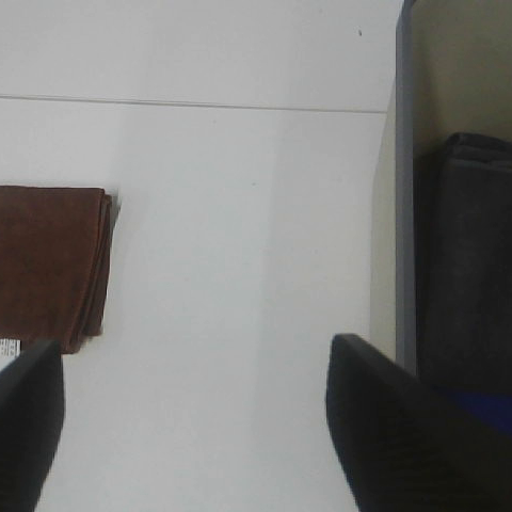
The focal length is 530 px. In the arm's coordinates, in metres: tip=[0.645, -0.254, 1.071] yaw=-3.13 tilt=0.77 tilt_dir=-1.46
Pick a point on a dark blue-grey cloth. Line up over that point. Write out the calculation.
Dark blue-grey cloth: at (475, 266)
Where the gripper would land: (221, 439)
Offset right in the picture ≈ 0.194 m
Offset up in the picture ≈ 0.118 m
Picture right, in the arm's axes = (cos(yaw), sin(yaw)) = (cos(-3.13), sin(-3.13)) = (-1.000, -0.012)
Picture up, in the arm's axes = (-sin(yaw), cos(yaw)) = (0.012, -1.000)
Move = offset right · picture right + offset up · picture up = 0.194 · (-1.000, -0.012) + 0.118 · (0.012, -1.000) = (-0.193, -0.120) m
Target = tip + move = (0.645, -0.254) + (-0.193, -0.120) = (0.452, -0.374) m
Length of the move = √((-0.193)² + (-0.120)²) = 0.227 m
Lined up to begin with (within 0.02 m)? 0.227 ≥ 0.02, so no
